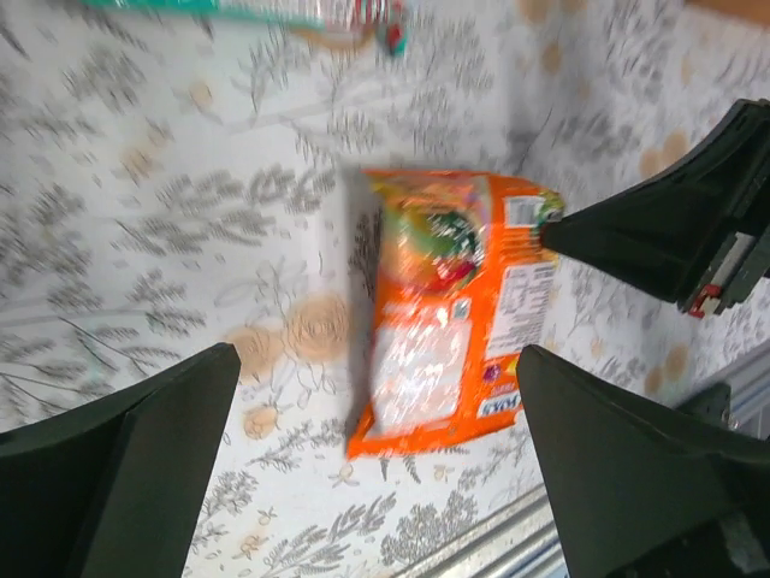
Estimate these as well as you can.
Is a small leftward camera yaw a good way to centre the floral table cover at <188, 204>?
yes

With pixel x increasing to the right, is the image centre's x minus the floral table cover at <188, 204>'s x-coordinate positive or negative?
positive

